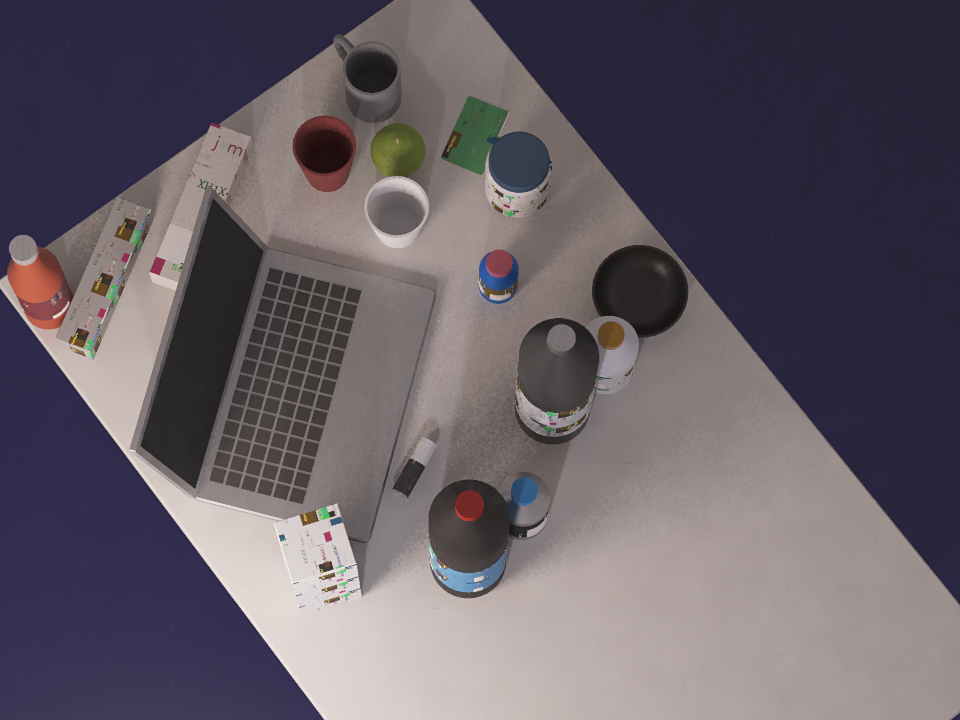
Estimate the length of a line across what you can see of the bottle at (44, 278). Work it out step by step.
Physical size ≈ 5.8 cm
Edges: (15, 293), (61, 270)
Size in pixels = √((61 - 15)² + (293 - 270)²) = 51 px
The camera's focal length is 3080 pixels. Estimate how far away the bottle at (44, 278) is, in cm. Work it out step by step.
Distance = focal length · physical size / size in pixels = 3080 · 5.8 / 51 = 350.3 cm
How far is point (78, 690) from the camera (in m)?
4.412
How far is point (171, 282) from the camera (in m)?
3.581
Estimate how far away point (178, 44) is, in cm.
466.3
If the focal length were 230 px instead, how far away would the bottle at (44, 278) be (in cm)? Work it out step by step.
Distance = focal length · physical size / size in pixels = 230 · 5.8 / 51 = 26.2 cm
